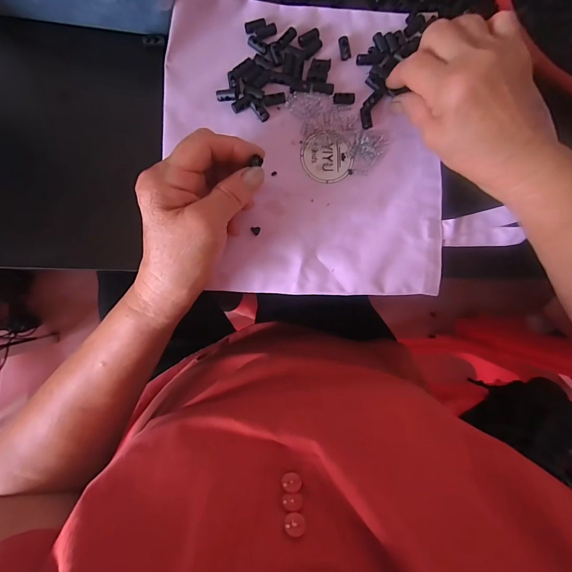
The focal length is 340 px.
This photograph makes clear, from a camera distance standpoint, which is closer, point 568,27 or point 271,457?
point 271,457

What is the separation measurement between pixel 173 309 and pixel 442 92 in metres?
0.240

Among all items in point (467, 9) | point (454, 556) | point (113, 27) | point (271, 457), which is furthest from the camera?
point (467, 9)

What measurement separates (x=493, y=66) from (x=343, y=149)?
118 millimetres

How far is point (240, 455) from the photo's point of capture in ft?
0.724

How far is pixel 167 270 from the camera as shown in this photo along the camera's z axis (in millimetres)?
218

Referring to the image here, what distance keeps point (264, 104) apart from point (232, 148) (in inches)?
3.35

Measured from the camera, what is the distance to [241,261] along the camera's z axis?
28.6 centimetres

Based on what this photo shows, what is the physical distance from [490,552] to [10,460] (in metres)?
0.318

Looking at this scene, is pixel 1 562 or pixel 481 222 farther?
pixel 481 222

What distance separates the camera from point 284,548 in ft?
0.596

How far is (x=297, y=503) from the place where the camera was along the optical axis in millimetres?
204

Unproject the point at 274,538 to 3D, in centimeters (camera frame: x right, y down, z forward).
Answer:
(-0.7, 13.3, 18.5)

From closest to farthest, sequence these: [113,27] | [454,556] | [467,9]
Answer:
[454,556], [113,27], [467,9]

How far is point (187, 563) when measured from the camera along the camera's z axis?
0.169 meters

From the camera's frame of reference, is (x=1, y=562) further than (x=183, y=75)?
No

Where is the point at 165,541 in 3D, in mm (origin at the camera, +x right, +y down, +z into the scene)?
(-62, 131, 177)

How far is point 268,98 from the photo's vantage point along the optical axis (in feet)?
0.933

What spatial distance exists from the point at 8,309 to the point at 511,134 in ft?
3.815

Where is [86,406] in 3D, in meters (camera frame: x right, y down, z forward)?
(-0.150, 0.090, 0.250)

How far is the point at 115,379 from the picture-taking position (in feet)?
0.812

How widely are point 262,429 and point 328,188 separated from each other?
0.203 meters

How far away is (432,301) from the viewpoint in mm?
1052
